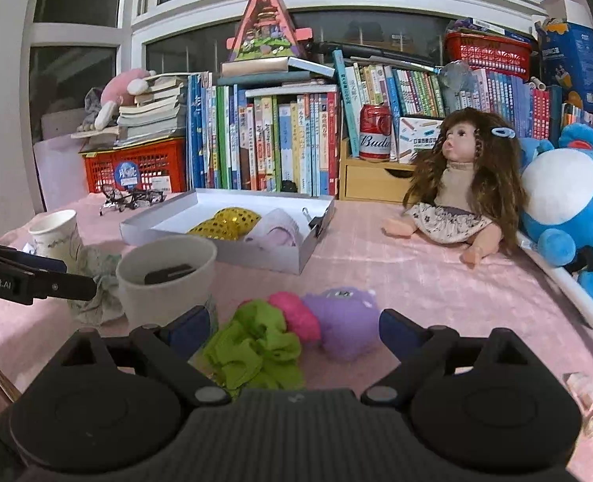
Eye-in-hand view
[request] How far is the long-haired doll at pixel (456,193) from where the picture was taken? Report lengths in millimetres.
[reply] 402
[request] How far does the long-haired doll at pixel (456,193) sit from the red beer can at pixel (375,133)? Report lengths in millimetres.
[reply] 213
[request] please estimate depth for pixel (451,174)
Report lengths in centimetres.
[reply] 41.3
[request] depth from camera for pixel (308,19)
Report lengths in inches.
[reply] 26.4
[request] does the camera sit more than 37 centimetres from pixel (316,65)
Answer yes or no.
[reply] yes
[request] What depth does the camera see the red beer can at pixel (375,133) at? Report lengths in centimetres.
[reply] 53.6
